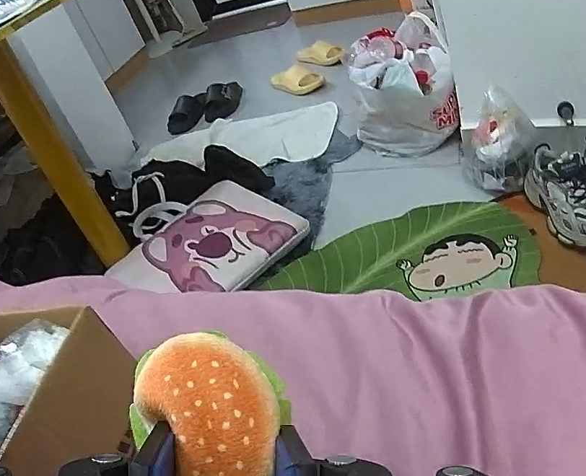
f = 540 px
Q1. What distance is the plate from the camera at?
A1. not found

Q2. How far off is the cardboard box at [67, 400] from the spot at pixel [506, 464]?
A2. 10 inches

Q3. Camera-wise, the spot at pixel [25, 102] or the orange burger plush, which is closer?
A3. the orange burger plush

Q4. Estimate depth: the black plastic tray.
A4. no black plastic tray in view

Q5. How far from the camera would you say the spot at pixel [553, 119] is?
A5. 45 inches

